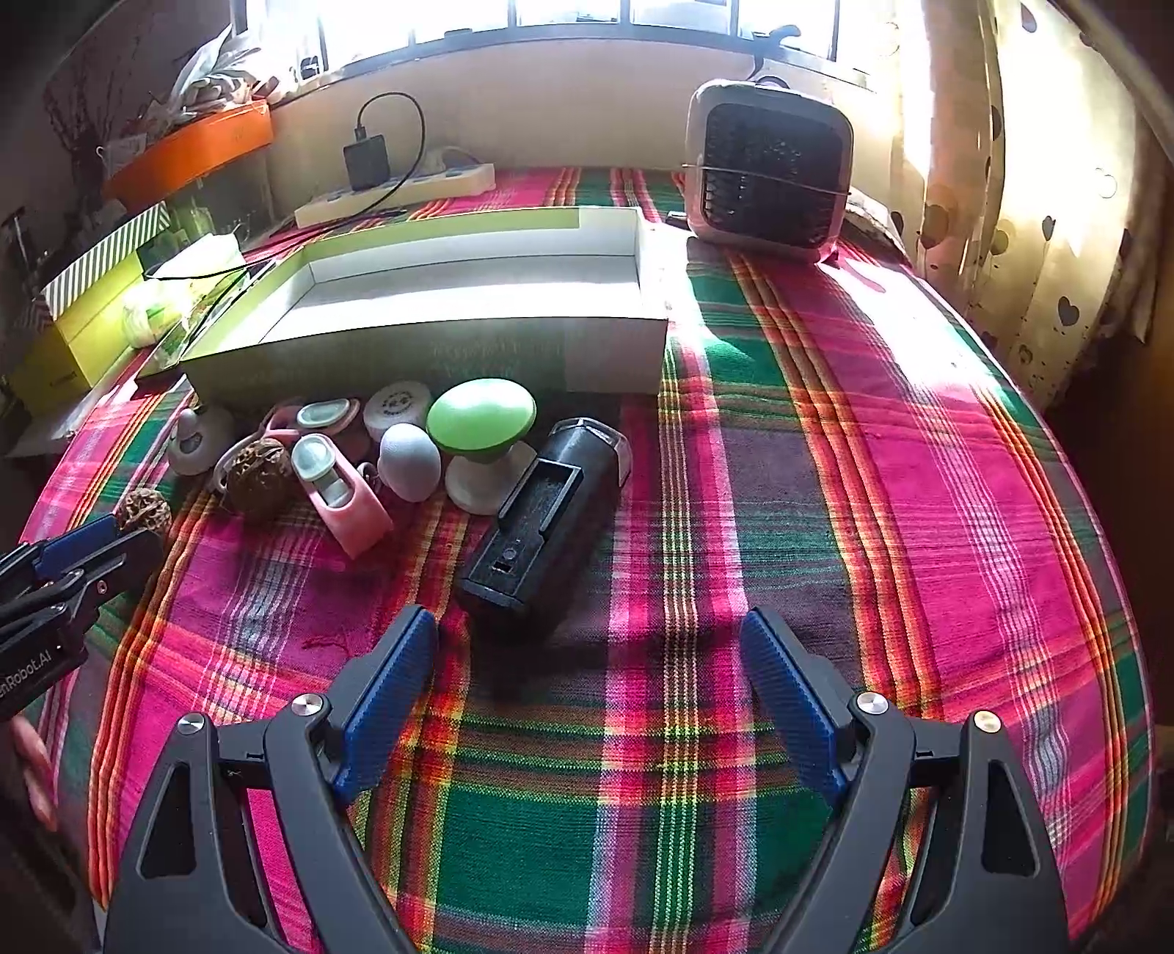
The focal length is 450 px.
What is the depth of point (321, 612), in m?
0.12
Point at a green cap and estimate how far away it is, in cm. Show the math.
Pixel: (483, 415)
Opposite edges: (427, 419), (536, 413)
Span in pixels = √((536 - 427)² + (419 - 413)²) = 109 px
True span ≈ 3.3 cm
Distance = focal length · true span / span in pixels = 450 · 3.3 / 109 = 13.6 cm
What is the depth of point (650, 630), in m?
0.12
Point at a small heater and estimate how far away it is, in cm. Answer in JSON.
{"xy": [768, 173], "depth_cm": 22.9}
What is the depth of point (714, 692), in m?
0.11
